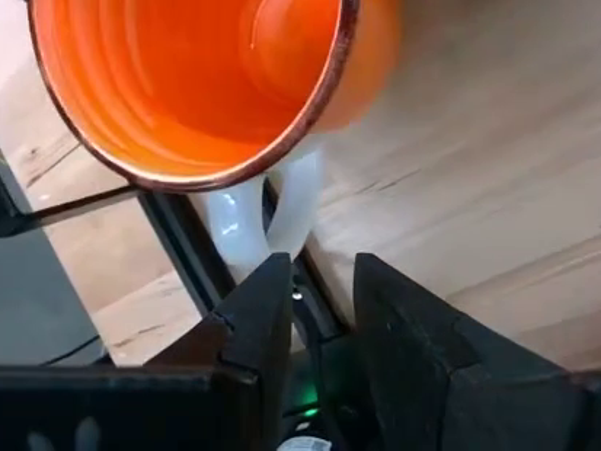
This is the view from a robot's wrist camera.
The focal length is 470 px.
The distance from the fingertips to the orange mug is 0.123 m.
